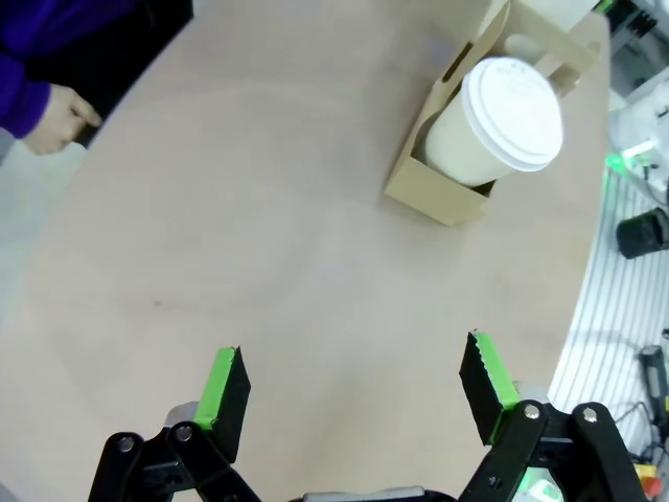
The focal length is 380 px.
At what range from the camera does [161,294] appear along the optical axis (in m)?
0.351

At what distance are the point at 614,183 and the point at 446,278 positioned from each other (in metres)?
0.553

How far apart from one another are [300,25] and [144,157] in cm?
25.8

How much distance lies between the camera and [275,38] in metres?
0.421

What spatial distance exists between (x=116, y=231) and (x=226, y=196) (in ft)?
0.414

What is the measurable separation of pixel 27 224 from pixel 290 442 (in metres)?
1.511

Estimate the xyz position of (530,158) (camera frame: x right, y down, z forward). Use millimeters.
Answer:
(141, -70, 241)

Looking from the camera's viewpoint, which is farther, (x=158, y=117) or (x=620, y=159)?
(x=620, y=159)

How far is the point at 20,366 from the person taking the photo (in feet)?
1.019

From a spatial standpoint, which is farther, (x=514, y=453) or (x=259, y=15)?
(x=259, y=15)

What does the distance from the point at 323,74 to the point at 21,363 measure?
49.3 centimetres

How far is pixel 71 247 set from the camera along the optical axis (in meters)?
0.345

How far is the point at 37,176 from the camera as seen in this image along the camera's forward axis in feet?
3.999

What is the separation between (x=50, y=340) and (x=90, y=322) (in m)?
0.059

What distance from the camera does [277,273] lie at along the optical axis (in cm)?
36.9

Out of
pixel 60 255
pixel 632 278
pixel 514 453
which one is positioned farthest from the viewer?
pixel 632 278

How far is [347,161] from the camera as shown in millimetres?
400

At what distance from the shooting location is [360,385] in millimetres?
358

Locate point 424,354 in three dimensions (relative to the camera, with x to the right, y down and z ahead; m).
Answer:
(0.093, 0.099, 0.372)

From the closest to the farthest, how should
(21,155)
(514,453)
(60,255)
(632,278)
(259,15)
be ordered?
1. (514,453)
2. (60,255)
3. (259,15)
4. (632,278)
5. (21,155)

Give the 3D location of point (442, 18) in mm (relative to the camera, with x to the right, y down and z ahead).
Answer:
(159, -349, 464)

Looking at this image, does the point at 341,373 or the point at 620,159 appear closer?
the point at 341,373

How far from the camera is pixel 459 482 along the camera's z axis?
1.141 feet
